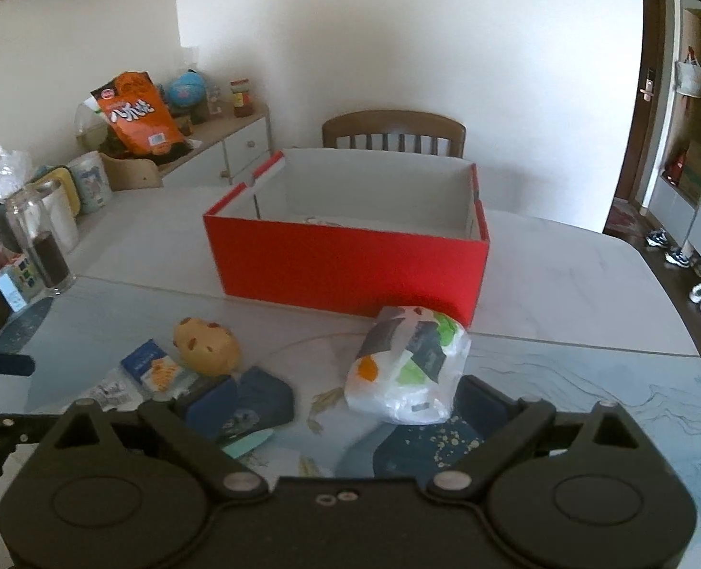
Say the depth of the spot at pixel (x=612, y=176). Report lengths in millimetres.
970 mm.
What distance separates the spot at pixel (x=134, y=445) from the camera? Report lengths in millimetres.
72 mm.
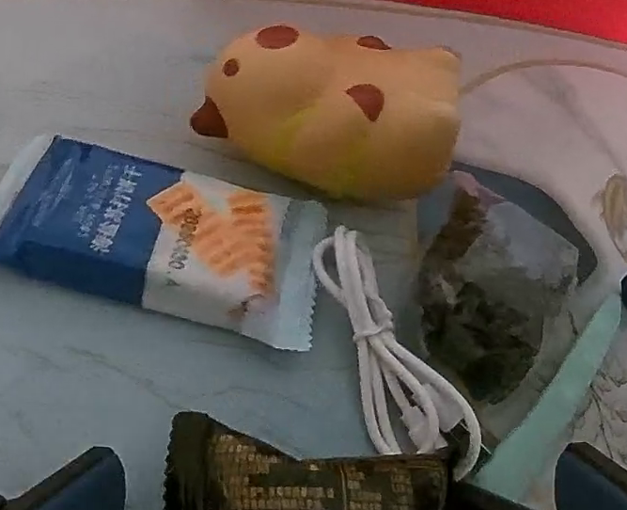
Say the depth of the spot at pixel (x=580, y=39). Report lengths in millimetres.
319 mm.
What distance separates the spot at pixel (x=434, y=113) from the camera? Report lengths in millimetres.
188 mm.
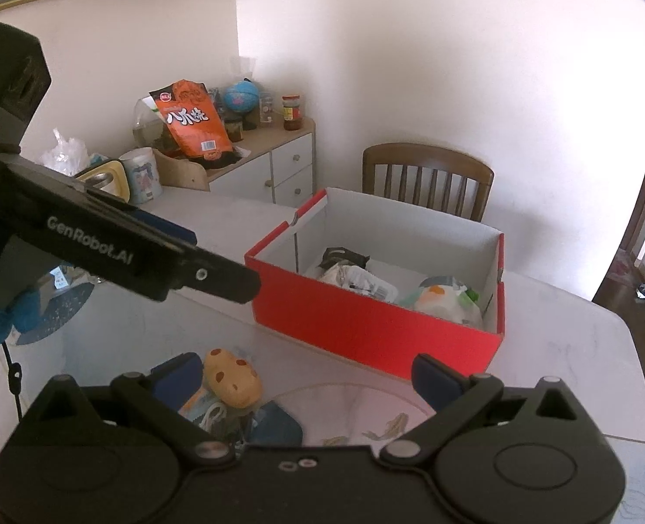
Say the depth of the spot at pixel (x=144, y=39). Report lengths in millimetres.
717 mm.
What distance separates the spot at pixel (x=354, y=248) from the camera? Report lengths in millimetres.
526 mm.
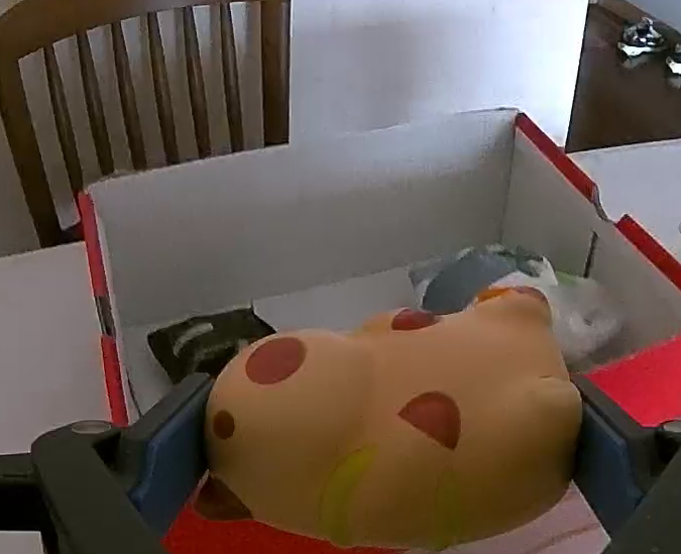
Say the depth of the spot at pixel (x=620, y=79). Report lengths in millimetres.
2447 mm.
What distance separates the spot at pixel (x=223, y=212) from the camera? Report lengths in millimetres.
439 mm.
